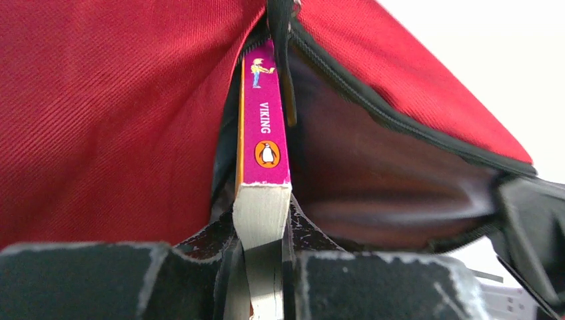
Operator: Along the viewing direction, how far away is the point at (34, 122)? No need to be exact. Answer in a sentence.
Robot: The point at (34, 122) lies at roughly 10 cm from the camera.
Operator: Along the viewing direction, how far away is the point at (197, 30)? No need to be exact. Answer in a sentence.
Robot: The point at (197, 30) lies at roughly 12 cm from the camera.
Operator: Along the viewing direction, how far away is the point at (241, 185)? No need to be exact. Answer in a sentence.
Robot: The point at (241, 185) lies at roughly 8 cm from the camera.
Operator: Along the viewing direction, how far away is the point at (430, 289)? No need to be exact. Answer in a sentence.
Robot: The point at (430, 289) lies at roughly 3 cm from the camera.
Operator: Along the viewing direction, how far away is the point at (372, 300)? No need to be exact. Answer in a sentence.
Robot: The point at (372, 300) lies at roughly 3 cm from the camera.
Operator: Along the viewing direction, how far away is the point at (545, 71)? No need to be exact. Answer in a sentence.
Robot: The point at (545, 71) lies at roughly 51 cm from the camera.
